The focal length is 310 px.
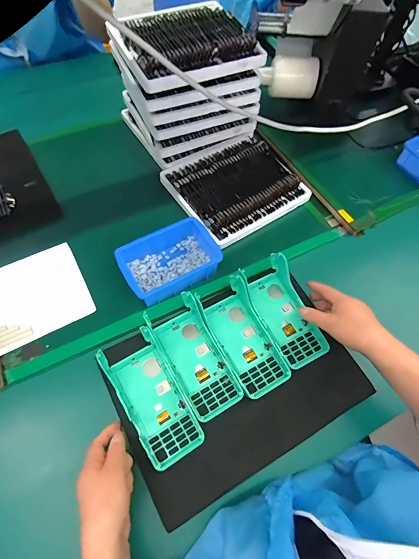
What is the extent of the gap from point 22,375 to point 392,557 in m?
0.460

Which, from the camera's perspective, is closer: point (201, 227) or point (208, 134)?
point (201, 227)

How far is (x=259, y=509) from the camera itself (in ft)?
1.002

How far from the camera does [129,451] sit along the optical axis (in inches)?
15.91

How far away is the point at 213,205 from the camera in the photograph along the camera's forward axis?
570 mm

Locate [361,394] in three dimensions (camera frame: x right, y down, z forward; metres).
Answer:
(0.226, 0.172, 0.455)

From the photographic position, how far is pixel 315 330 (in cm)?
48.7

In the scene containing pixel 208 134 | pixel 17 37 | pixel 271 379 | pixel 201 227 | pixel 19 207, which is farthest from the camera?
pixel 17 37

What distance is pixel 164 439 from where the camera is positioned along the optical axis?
1.359 feet

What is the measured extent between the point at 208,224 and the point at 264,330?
206mm

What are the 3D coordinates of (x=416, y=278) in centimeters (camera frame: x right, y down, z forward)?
(53.0, 0.0, 79.2)

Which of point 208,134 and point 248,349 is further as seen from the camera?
point 208,134

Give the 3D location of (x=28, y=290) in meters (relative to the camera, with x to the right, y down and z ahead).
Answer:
(-0.289, 0.019, 0.499)

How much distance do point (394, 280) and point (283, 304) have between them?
501 mm

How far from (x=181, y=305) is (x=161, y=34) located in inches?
18.09

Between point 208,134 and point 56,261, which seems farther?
point 208,134

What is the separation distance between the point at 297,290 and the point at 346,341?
0.116 m

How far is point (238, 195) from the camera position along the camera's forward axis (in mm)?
587

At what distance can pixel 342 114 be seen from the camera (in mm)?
692

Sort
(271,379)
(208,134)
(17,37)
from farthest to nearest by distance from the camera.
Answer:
(17,37) > (208,134) > (271,379)

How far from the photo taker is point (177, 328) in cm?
48.6

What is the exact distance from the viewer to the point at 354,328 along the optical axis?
40.8cm

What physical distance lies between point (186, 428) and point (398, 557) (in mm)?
295
